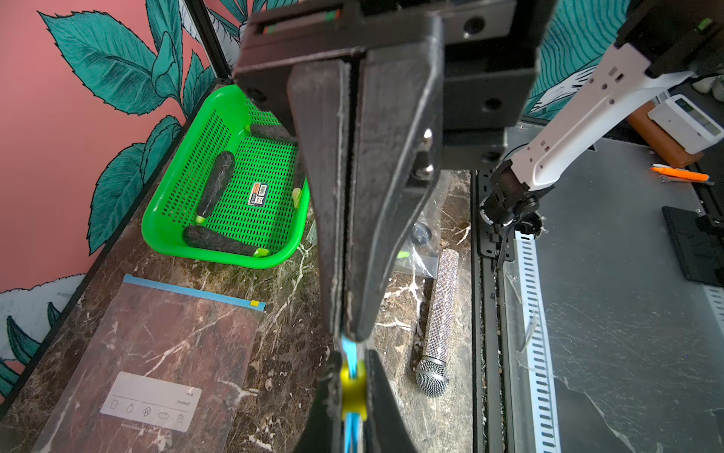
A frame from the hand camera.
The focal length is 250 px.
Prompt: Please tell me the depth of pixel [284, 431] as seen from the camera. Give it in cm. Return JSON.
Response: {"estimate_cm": 38.6}

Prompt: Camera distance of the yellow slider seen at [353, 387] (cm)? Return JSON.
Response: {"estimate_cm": 7.9}

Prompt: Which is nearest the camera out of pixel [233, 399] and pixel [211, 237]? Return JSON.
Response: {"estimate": "pixel [233, 399]"}

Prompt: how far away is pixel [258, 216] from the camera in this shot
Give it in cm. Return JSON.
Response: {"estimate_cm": 53.7}

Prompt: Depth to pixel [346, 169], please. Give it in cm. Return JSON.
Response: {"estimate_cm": 7.6}

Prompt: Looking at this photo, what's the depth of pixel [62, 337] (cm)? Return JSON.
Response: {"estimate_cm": 43.0}

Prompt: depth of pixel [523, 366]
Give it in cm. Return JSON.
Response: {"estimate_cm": 43.2}

